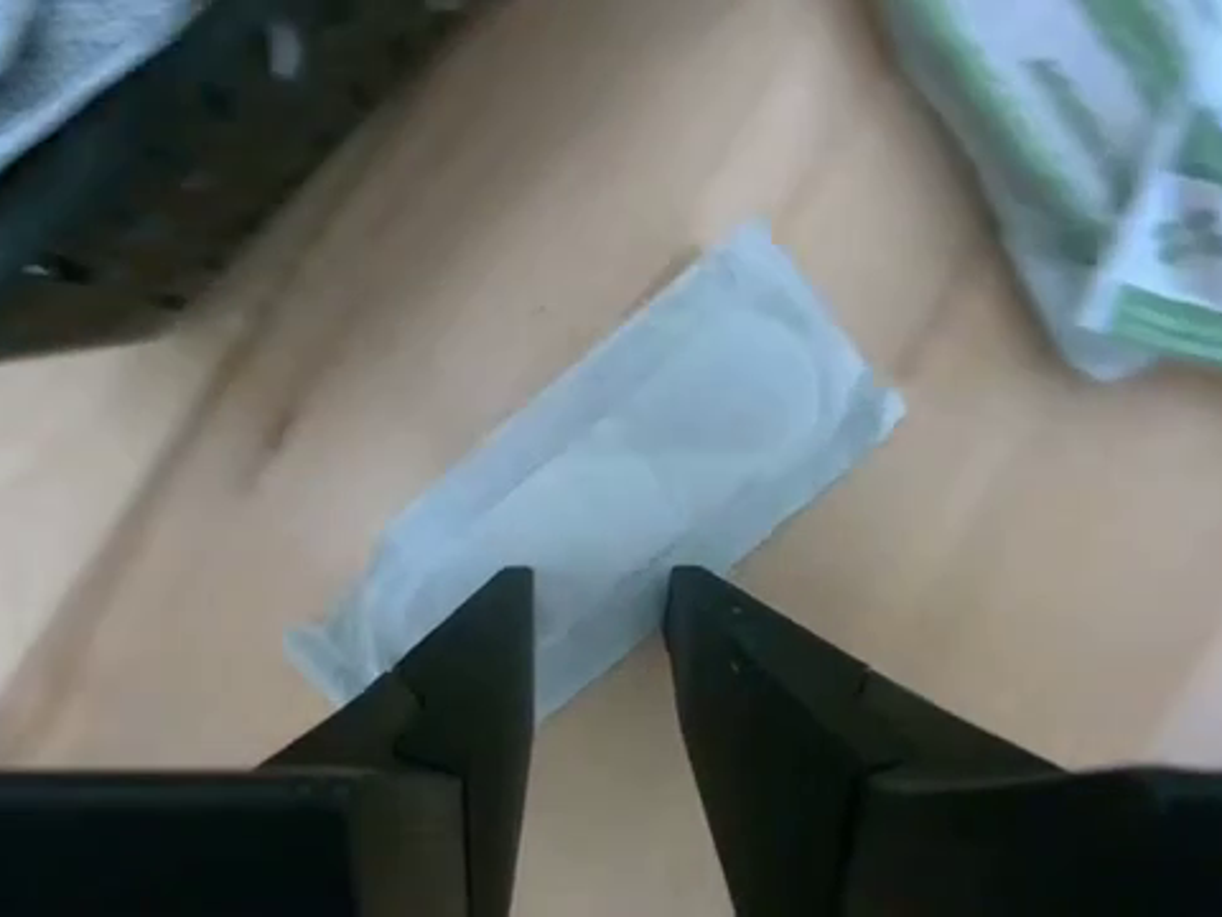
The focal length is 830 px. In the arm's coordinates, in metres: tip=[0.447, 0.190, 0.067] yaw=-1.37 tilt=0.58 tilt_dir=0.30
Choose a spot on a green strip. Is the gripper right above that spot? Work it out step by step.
Green strip: at (1164, 322)
Where the gripper would land: (608, 610)
Gap right in the image ≈ 0.065 m
Gap up in the image ≈ 0.032 m
Image right, in the arm's axes = (cos(yaw), sin(yaw)) = (cos(-1.37), sin(-1.37)) = (0.199, -0.980)
Image up, in the arm's axes = (-sin(yaw), cos(yaw)) = (0.980, 0.199)
Move = gap right × image right + gap up × image up = 0.065 × (0.199, -0.980) + 0.032 × (0.980, 0.199) = (0.044, -0.057) m
Target = tip + move = (0.447, 0.190) + (0.044, -0.057) = (0.491, 0.133) m
Distance to move = √(0.044² + (-0.057)²) = 0.072 m
Lined up (within 0.02 m)? 0.072 ≥ 0.02, so no
